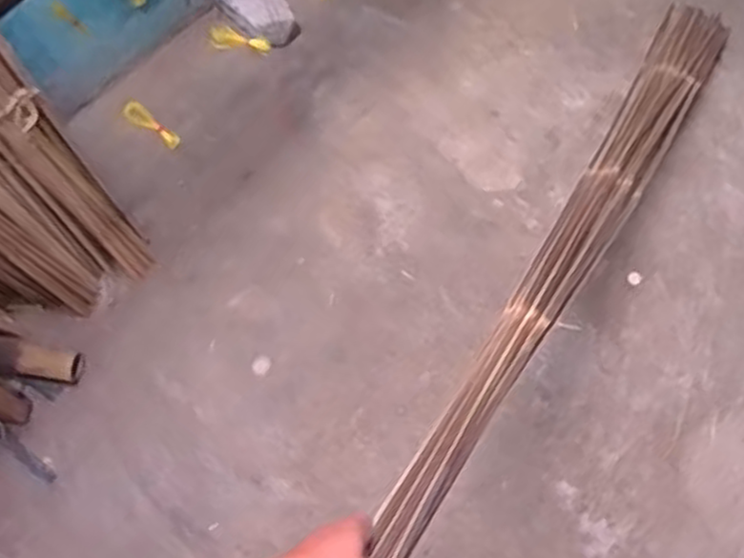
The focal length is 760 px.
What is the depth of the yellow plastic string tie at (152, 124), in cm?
110.9
